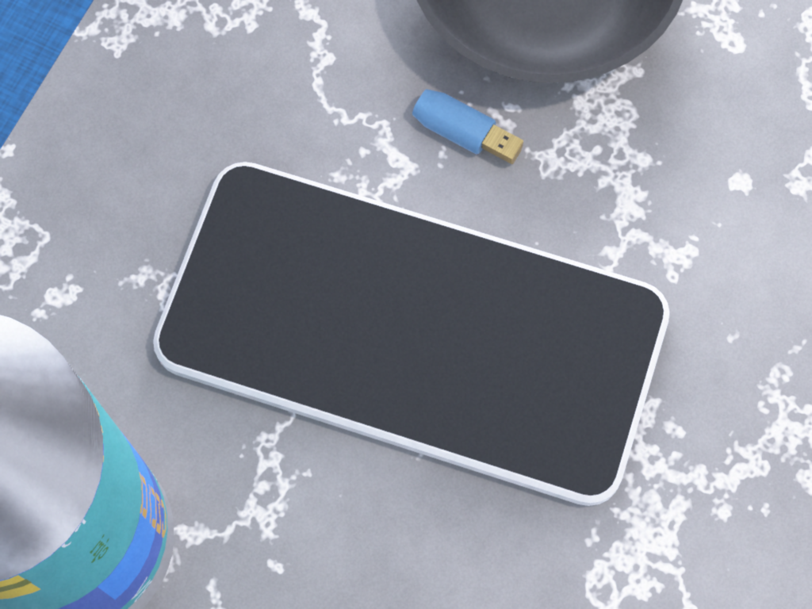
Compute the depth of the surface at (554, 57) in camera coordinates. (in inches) I'd say 22.2 inches.
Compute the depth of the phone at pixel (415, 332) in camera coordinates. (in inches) I'd say 20.9 inches.
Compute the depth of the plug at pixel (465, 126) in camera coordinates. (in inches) I'd say 21.7 inches.
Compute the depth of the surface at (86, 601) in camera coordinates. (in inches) I'd say 18.0 inches.
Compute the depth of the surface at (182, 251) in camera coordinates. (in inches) I'd say 21.7 inches.
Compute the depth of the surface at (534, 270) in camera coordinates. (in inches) I'd say 21.2 inches.
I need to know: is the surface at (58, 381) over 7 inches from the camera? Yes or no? yes
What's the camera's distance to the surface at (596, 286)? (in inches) 21.1 inches, roughly.
